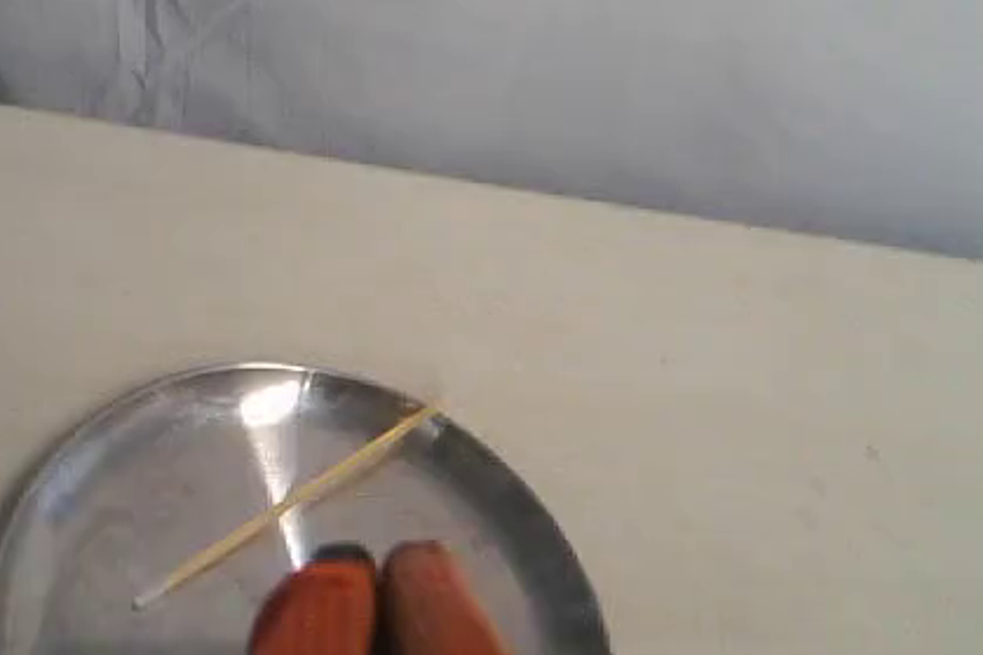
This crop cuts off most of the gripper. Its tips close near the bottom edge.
Query: What lateral offset do the fingertips have to make up to be aligned with the plate seen at (x=69, y=630)?
[a] right: 5 inches
[b] left: 5 inches
Result: b
Query: Does the stick seen at (x=287, y=503) lie closer than 8 inches to the tips of the claw?
[a] Yes
[b] No
Result: b
Query: Can you tell how far the plate seen at (x=69, y=630) is from the camera?
[a] 18 inches
[b] 8 inches
Result: a
